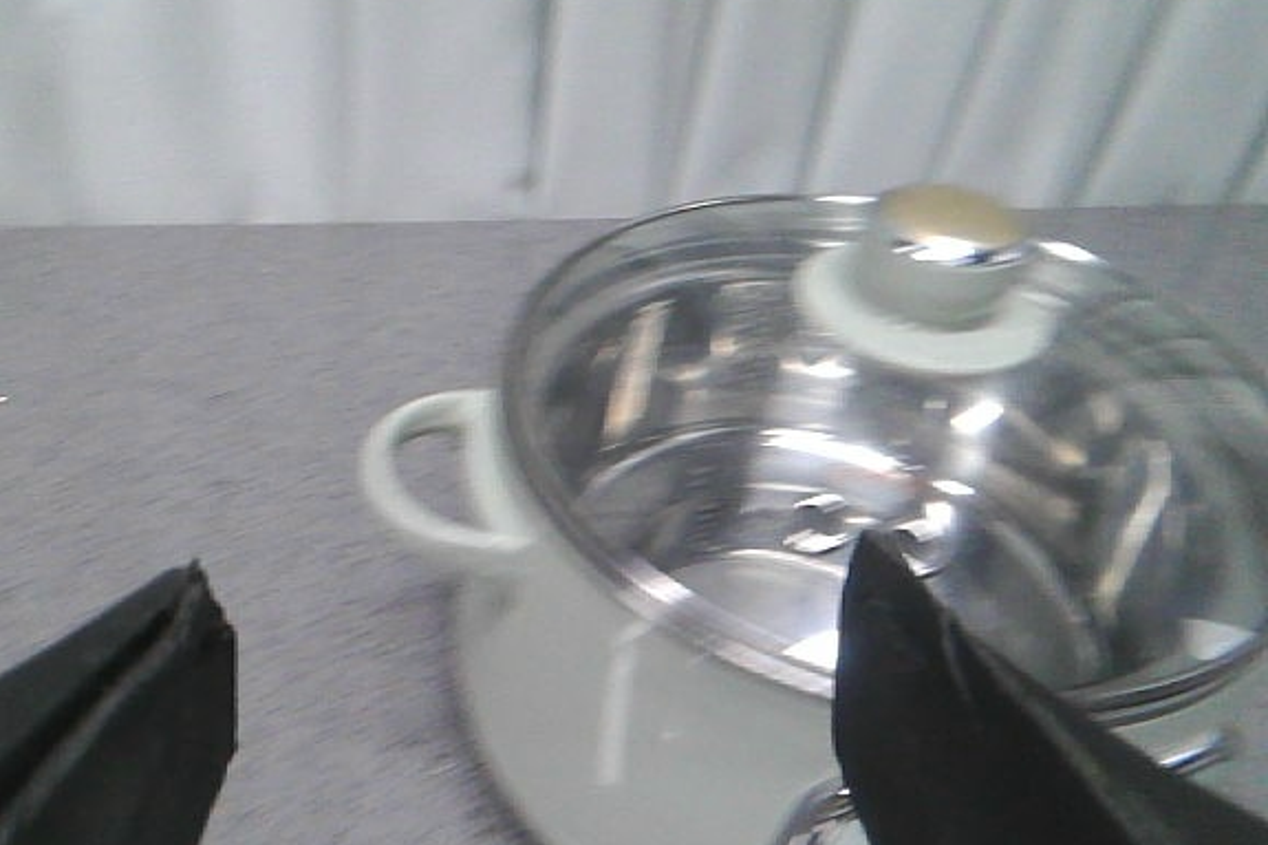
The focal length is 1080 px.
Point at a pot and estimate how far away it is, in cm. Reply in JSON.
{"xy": [887, 338], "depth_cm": 29.3}
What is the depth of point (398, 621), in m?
0.421
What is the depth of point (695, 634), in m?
0.249
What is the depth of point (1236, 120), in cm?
78.5
